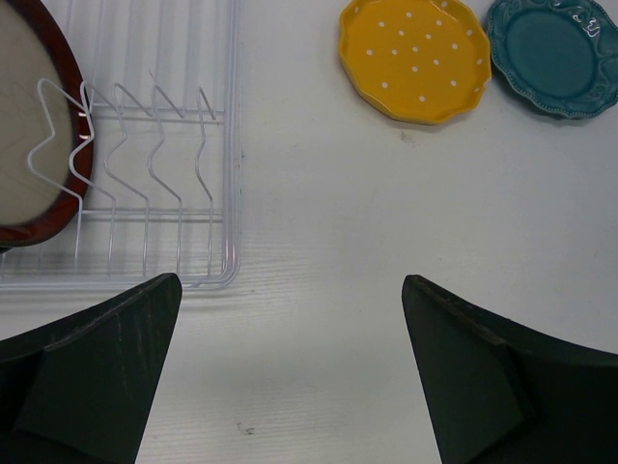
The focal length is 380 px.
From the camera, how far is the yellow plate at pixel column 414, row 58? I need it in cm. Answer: 45.3 centimeters
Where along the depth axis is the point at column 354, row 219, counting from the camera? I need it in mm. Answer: 409 millimeters
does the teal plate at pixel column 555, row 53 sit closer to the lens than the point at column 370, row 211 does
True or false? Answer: False
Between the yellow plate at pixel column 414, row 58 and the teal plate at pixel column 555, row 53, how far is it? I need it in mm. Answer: 207 millimeters
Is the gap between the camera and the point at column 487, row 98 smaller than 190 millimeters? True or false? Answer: False
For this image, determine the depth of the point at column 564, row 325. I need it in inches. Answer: 16.7 inches
